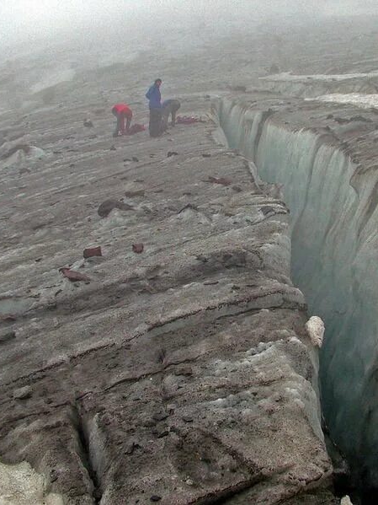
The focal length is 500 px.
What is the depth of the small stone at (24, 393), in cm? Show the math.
Endpoints: (13, 397), (33, 389)
Physical size: about 23.9 cm
Apparent size = sqrt((33 - 13)^2 + (397 - 389)^2) = 22 px
Distance = focal length * physical size / apparent size = 500 * 23.9 / 22 = 543.2 cm
